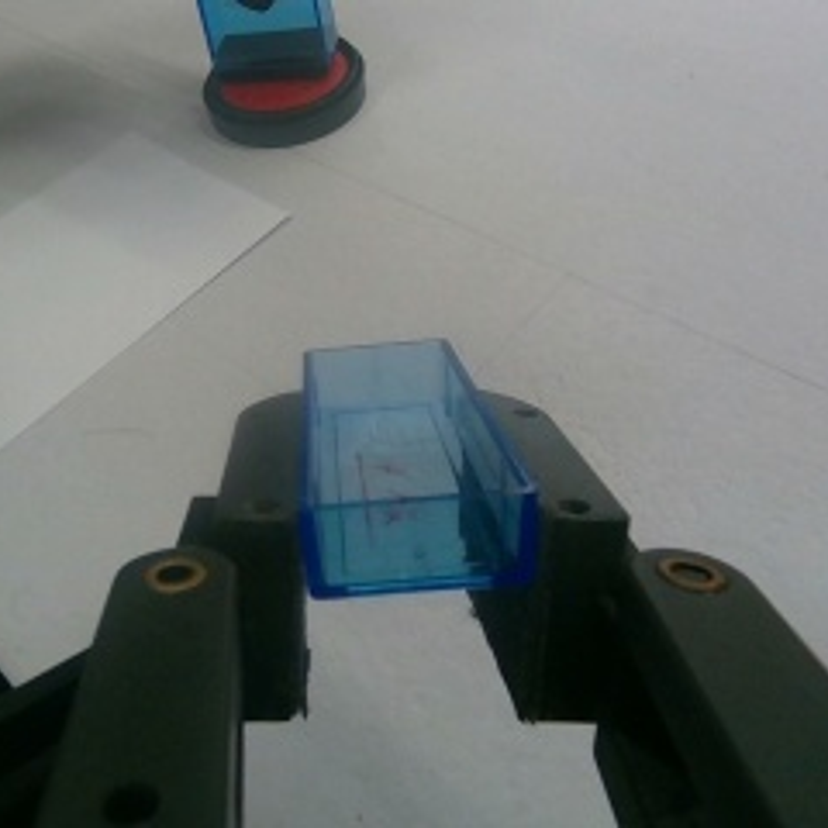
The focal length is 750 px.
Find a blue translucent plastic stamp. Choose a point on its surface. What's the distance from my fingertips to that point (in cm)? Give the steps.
Where the fingertips would meet: at (378, 456), depth ~ 11.2 cm
Blue translucent plastic stamp: at (288, 77), depth ~ 30.8 cm
Forward = object depth - fingertip depth = 30.8 - 11.2 = 19.6 cm
Right of the fingertips ~ -2.2 cm
Down from the fingertips ~ -14.5 cm
Total distance = sqrt(forward**2 + right**2 + down**2) = sqrt(19.6**2 + (-2.2)**2 + (-14.5)**2) = 24.5 cm
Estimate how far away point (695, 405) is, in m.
0.207
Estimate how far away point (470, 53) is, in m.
0.325
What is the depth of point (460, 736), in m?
0.167
